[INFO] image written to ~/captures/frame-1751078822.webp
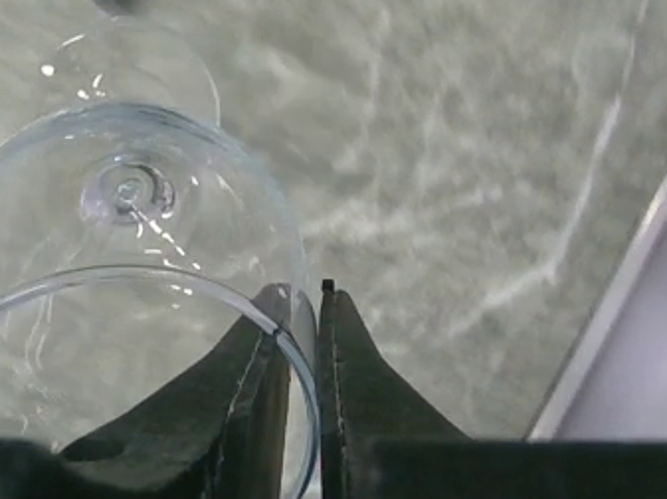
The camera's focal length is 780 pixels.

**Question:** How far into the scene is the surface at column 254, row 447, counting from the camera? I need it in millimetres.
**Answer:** 87

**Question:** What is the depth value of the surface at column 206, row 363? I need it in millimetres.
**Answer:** 106

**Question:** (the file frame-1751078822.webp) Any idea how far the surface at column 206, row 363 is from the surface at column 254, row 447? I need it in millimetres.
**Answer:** 22

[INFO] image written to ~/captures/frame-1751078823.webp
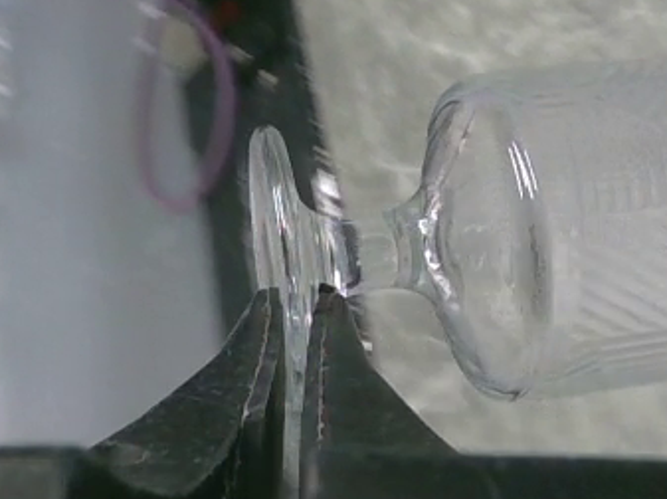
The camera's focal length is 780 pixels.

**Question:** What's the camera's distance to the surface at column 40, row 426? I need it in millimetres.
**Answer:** 675

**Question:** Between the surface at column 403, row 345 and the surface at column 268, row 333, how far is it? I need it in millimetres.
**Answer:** 306

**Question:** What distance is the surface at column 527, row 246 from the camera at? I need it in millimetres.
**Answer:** 134

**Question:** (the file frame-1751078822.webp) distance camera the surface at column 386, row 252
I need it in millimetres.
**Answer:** 409

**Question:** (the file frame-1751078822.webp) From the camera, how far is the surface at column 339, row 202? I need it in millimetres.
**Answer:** 402

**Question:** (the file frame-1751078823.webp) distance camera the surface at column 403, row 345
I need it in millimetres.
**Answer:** 418

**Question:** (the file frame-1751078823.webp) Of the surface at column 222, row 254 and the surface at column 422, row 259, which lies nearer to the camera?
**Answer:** surface at column 422, row 259

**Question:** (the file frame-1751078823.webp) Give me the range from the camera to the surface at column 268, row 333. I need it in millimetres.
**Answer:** 118

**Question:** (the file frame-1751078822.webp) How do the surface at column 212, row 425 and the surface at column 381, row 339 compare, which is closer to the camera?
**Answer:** surface at column 212, row 425

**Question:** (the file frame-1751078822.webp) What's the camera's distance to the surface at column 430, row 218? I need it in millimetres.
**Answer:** 408

